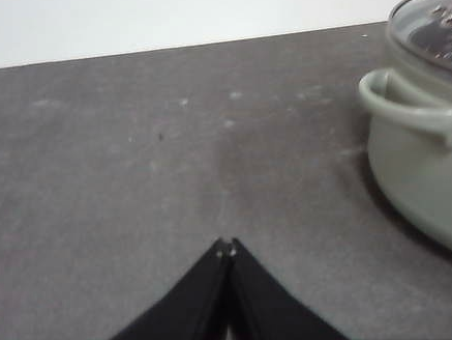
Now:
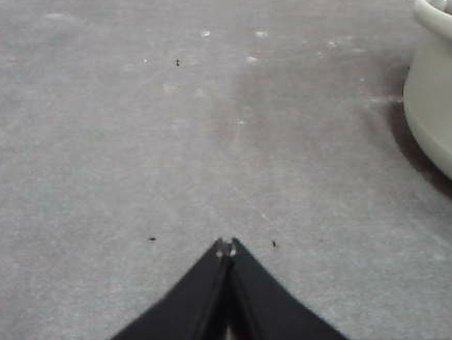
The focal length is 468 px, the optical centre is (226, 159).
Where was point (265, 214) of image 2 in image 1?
hidden
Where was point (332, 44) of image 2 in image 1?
[301, 96]
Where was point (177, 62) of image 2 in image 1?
[160, 136]
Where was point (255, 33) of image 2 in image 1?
[230, 95]
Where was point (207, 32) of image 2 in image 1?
[185, 100]
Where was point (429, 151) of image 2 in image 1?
[397, 206]
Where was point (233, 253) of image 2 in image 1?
on the gripper
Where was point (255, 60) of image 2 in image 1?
[233, 124]
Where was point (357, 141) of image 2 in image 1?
[333, 198]
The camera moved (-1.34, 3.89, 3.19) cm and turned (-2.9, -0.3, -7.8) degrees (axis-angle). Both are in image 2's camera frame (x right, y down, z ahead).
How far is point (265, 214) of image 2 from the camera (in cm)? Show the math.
Match in image 1: hidden, so can't triangulate
Depth ≈ 29.8 cm
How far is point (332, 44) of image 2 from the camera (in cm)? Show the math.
Match in image 1: (301, 96)
Lens distortion: small
Corrected for the turn = (301, 96) rotated by (2.9, 0.3, 7.8) degrees = (314, 83)
Disparity in y = 83 − 44 = 39 px
Pixels from centre = 83 − 159 = -76 px
Depth = (focal length × move down − pixels from centre × move ahead) / disparity = (468 × 3.89 − (-76) × 3.19) / 39 = (1820.52 − (-242.44)) / 39 = 2062.96 / 39 = 52.9 cm
